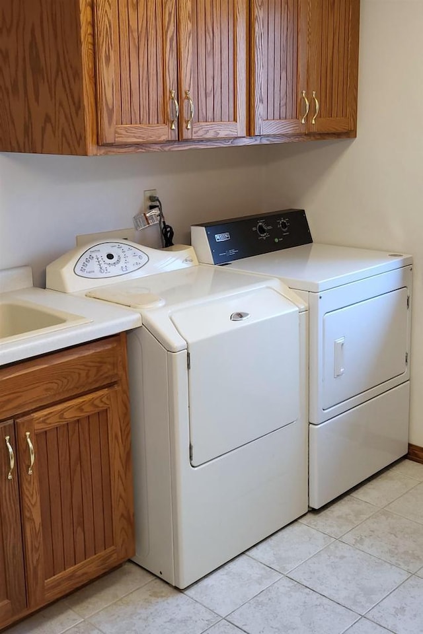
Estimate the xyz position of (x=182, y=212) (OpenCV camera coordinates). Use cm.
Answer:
(-13, -44, 311)

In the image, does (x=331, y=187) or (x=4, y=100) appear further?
(x=331, y=187)

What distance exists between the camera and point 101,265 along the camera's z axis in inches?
103

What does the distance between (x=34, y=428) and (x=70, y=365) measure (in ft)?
0.65

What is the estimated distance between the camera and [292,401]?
2.55 meters

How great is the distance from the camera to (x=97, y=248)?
2.61m

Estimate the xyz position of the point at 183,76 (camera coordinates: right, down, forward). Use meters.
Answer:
(-0.09, -0.78, 2.38)

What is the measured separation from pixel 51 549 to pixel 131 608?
32cm

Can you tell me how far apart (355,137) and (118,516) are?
5.96 ft

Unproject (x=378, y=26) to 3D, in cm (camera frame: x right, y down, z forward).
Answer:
(66, -115, 290)

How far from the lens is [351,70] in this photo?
2.96m

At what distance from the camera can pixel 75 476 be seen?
6.99 feet

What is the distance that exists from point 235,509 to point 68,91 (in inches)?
55.9

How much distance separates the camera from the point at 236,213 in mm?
3342

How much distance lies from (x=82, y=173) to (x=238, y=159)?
2.85 feet

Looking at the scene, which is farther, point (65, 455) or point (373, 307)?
point (373, 307)

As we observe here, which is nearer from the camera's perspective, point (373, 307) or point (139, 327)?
point (139, 327)

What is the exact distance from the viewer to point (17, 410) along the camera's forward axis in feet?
6.38

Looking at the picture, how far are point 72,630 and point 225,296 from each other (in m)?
1.11

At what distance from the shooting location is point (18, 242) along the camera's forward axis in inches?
100

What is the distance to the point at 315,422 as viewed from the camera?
2639 millimetres
